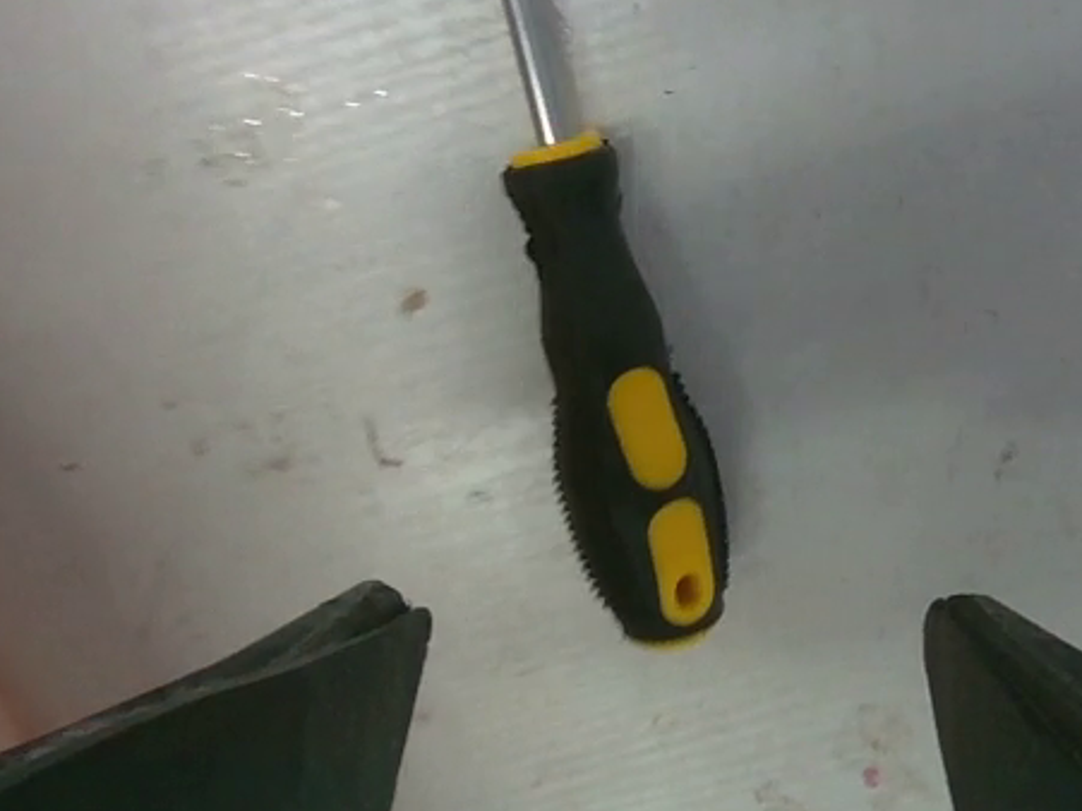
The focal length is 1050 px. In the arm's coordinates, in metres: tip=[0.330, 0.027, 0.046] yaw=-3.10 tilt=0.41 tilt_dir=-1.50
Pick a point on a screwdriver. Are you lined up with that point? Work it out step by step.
Screwdriver: pixel (634, 461)
Where the gripper would land: (671, 543)
Error right in the image ≈ -0.005 m
Error up in the image ≈ 0.013 m
Image right, in the arm's axes = (cos(yaw), sin(yaw)) = (cos(-3.10), sin(-3.10)) = (-0.999, -0.042)
Image up, in the arm's axes = (-sin(yaw), cos(yaw)) = (0.042, -0.999)
Move = error right · image right + error up · image up = -0.005 · (-0.999, -0.042) + 0.013 · (0.042, -0.999) = (0.006, -0.013) m
Goal = tip + move = (0.330, 0.027) + (0.006, -0.013) = (0.336, 0.014) m
Length of the move = √(0.006² + (-0.013)²) = 0.014 m
Lined up (within 0.02 m)? 0.014 < 0.02, so yes
